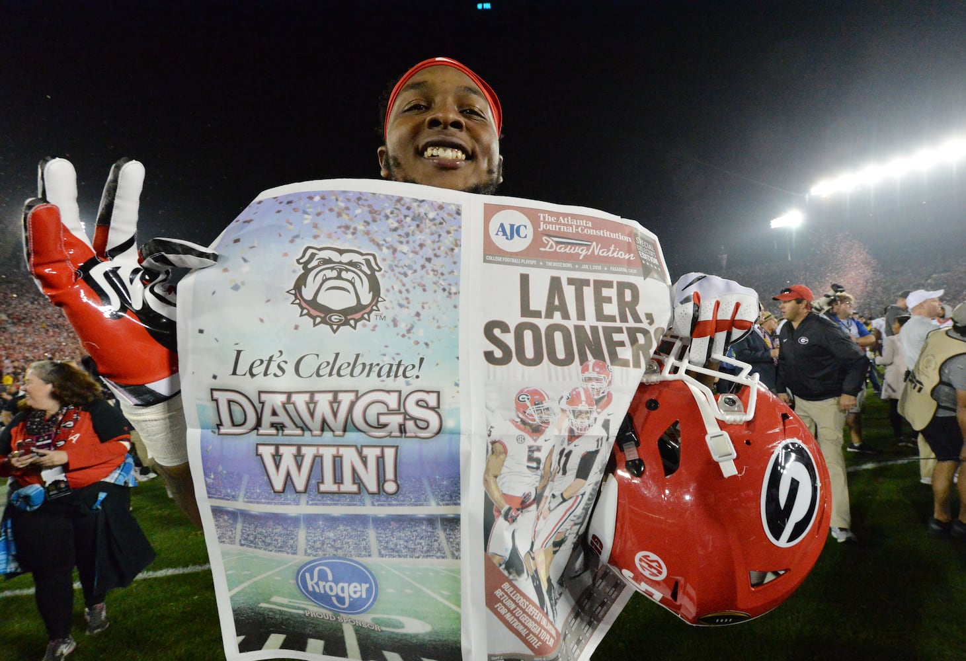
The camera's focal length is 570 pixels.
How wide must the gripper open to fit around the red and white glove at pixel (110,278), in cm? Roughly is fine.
14 cm
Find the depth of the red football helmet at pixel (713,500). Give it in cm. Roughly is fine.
55 cm
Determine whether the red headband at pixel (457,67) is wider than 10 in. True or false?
false
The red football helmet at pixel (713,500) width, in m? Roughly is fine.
0.24 m
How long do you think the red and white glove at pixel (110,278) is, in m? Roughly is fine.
0.23 m
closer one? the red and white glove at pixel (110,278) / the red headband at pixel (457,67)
the red and white glove
